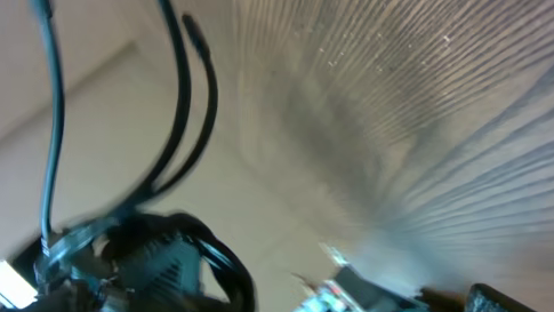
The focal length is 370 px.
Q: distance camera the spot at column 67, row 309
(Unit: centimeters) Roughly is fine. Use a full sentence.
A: The spot at column 67, row 309 appears at a camera distance of 8 centimeters.
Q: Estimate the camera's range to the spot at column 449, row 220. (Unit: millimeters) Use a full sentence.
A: The camera is separated from the spot at column 449, row 220 by 276 millimeters.
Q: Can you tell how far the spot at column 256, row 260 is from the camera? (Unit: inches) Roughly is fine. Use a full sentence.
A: Measured from the camera, the spot at column 256, row 260 is 36 inches away.
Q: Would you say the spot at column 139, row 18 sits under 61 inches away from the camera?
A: Yep
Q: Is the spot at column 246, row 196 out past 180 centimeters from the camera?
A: Nope
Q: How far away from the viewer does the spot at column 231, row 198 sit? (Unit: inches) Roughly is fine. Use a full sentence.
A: Seen from the camera, the spot at column 231, row 198 lies at a depth of 37 inches.
